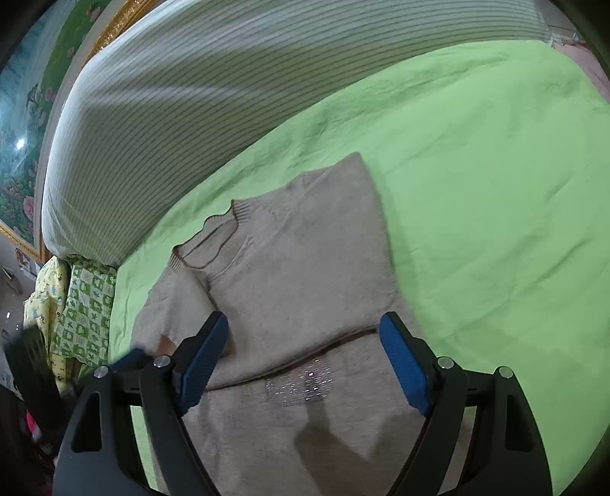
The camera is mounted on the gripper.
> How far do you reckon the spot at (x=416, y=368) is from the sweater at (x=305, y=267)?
5.9 inches
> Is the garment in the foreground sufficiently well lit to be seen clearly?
Yes, it is clearly visible.
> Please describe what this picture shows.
A partly folded greyish-brown sweater lies on a light green sheet beside a striped cushion, with two black gripper arms bearing blue pads reaching towards it.
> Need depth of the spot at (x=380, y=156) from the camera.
8.9 inches
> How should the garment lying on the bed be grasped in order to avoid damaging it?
Gently, without pulling the knit.
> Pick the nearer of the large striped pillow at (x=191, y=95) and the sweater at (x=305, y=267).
The sweater
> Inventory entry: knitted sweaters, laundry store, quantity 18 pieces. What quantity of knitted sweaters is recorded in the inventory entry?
The recorded quantity is 18 pieces.
